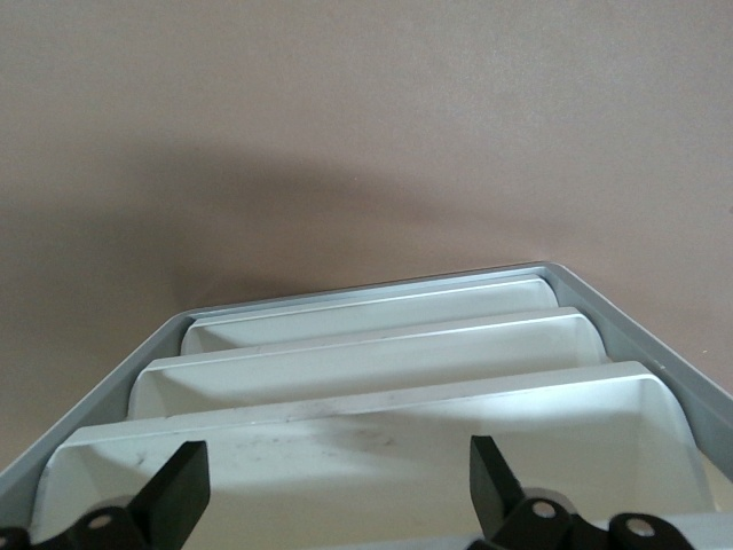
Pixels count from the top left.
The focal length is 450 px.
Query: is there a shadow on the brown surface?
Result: Yes, there's a dark shadow on the brown surface.
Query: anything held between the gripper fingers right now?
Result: No, nothing is visibly held between the fingers.
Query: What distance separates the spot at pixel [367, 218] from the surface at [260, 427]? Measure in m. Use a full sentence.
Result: In the real scene, the spot at pixel [367, 218] and the surface at [260, 427] are separated by 0.168 m, point to point.
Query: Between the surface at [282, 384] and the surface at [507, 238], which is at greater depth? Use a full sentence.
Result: Between the surface at [282, 384] and the surface at [507, 238], the more distant from the lens is the surface at [507, 238].
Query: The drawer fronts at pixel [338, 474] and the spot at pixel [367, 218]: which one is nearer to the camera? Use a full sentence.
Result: From the camera's viewpoint, the closer of the drawer fronts at pixel [338, 474] and the spot at pixel [367, 218] is the drawer fronts.
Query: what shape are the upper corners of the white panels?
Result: The upper corners of the white panels are rounded.
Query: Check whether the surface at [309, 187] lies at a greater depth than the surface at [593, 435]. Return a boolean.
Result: true
